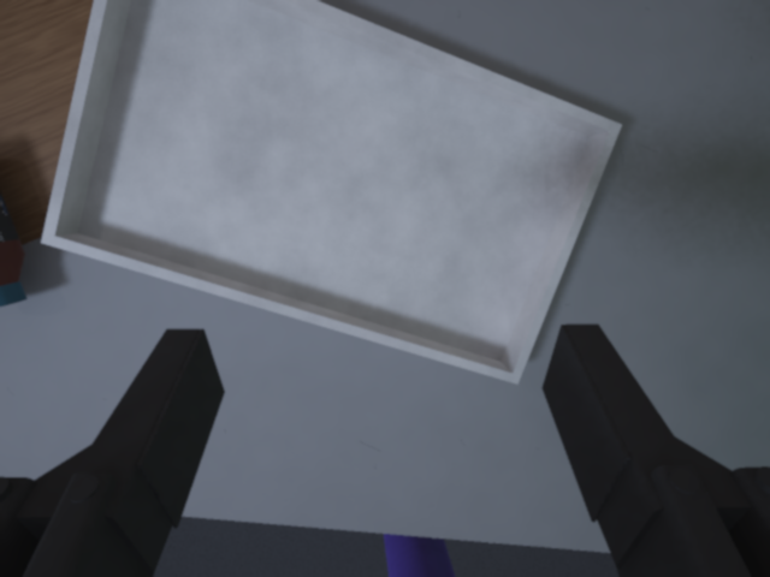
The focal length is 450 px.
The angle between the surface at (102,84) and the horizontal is 90°.
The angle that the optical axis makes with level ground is 78°.
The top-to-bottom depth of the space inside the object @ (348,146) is 1.0 inches.
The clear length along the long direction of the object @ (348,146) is 12.9 inches.
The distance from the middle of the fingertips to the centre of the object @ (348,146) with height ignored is 2.2 inches.
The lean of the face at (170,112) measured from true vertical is 90°.
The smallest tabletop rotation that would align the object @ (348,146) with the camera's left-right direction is 19°.
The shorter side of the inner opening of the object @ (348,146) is 7.3 inches.
